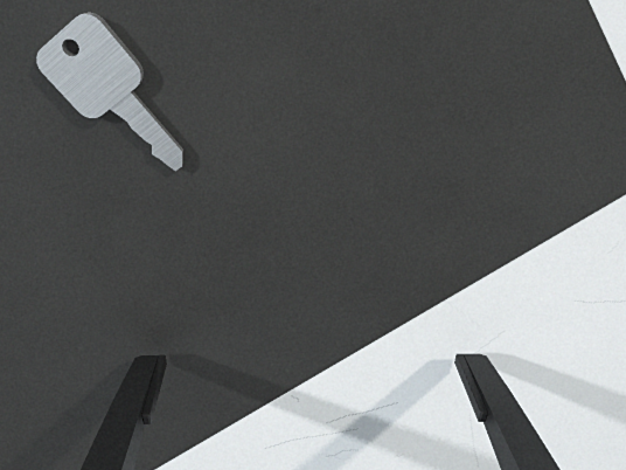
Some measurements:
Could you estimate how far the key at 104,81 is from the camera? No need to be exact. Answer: It's about 0.13 m away.
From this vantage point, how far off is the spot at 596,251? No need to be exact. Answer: I'd estimate 0.17 m.
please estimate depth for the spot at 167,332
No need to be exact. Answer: The camera is 0.17 m from the spot at 167,332.
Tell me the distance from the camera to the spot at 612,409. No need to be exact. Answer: Somewhere near 0.20 m.
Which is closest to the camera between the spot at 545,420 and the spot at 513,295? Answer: The spot at 513,295 is the nearer one.
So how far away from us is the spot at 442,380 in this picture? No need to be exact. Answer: The camera is 0.19 m from the spot at 442,380.
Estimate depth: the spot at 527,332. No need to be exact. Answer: It's roughly 0.18 m from the lens.
